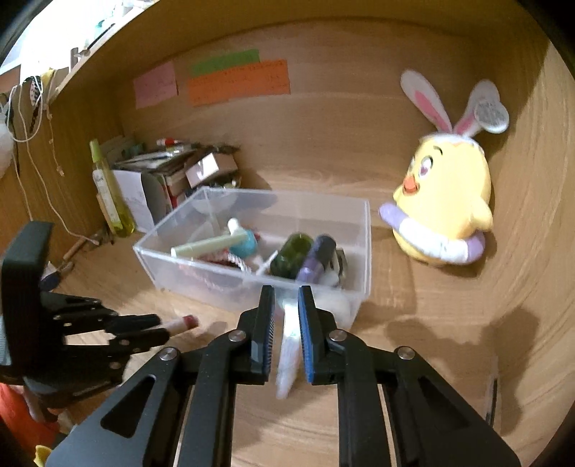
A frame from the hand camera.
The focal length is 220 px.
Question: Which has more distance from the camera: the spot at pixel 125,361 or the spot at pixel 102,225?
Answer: spot at pixel 102,225

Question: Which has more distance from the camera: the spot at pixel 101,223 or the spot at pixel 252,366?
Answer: spot at pixel 101,223

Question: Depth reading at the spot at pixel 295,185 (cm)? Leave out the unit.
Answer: 41

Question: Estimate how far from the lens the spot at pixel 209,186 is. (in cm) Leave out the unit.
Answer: 39

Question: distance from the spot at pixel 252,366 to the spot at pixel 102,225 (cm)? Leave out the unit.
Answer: 59

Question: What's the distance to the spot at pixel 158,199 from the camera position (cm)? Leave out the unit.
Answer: 36

